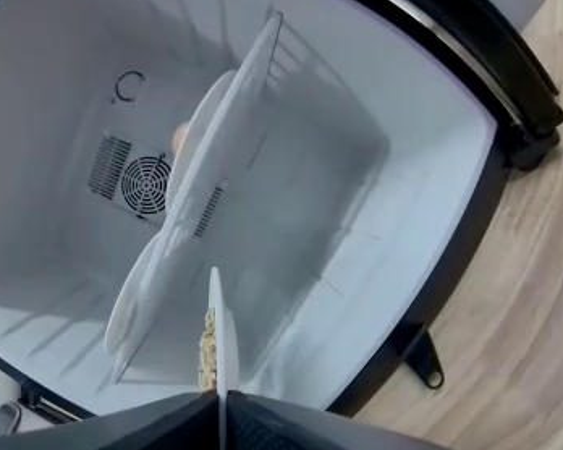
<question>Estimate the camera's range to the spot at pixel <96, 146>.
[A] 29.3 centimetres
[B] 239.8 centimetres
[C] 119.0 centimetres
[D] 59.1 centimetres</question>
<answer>A</answer>
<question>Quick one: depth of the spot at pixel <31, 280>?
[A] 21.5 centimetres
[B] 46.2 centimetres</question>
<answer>A</answer>
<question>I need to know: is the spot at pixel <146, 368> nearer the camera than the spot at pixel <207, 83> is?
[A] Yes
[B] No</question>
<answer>A</answer>
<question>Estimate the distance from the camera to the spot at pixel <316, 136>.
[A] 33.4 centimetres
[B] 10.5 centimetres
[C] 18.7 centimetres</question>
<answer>A</answer>
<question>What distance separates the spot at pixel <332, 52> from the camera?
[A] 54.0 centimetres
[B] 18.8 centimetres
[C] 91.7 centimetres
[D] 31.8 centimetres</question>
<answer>B</answer>
